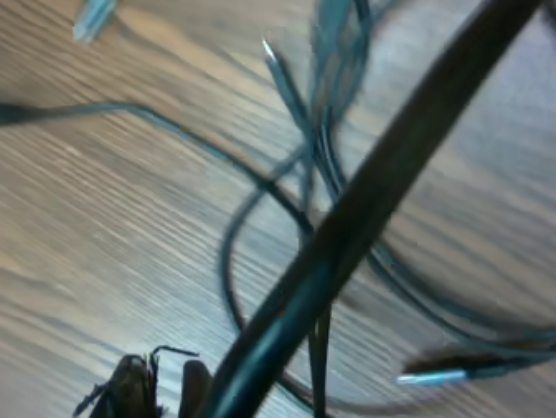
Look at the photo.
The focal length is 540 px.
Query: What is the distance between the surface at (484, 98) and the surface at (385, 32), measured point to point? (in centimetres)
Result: 5.0 cm
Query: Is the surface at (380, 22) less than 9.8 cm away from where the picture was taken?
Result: No
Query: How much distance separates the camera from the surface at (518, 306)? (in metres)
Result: 0.251 m
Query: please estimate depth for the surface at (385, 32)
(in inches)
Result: 9.6 in
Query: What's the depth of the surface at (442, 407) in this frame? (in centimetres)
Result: 26.4 cm
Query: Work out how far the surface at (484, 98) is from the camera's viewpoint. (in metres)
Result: 0.240 m
